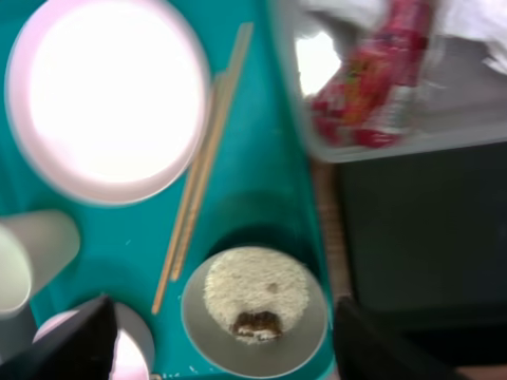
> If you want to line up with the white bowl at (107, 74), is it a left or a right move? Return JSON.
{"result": "left"}
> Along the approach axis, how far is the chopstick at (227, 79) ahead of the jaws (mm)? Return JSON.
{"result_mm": 233}
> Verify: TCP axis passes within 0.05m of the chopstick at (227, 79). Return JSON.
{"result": true}
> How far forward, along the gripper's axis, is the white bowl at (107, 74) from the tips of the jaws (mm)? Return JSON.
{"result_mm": 251}
